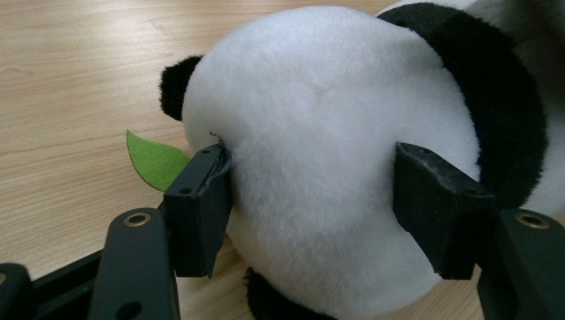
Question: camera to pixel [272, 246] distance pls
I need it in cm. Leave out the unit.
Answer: 9.3

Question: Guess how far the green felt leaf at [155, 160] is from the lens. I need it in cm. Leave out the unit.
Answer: 17.3

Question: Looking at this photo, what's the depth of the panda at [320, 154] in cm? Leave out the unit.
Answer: 10.1

